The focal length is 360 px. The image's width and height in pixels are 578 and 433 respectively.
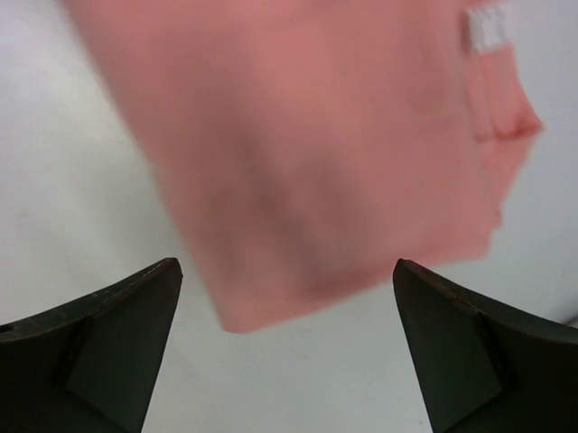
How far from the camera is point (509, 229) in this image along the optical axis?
0.30 metres

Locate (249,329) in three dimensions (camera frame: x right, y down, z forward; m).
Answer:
(-0.028, 0.089, 0.276)

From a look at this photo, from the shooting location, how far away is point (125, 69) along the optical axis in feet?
0.60

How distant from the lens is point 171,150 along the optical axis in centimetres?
20.6

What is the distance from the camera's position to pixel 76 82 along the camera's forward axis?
0.630ft

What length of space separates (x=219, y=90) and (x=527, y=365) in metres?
0.18

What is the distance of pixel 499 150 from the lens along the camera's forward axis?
261 mm

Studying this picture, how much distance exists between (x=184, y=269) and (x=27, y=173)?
0.11 m

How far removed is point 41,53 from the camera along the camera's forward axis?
0.602 feet

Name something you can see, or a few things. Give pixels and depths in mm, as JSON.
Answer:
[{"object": "salmon-pink t-shirt", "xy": [307, 153], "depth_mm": 224}]

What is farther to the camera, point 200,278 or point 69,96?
point 200,278

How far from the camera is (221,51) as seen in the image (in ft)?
0.60

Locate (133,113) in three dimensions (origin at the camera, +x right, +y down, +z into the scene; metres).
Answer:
(-0.085, -0.057, 0.196)

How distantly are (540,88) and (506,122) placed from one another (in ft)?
0.12

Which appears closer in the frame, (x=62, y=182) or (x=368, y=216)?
(x=62, y=182)

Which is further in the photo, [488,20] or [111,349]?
[488,20]

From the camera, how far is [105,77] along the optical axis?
7.55 inches

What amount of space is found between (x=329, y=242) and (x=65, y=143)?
0.582 feet
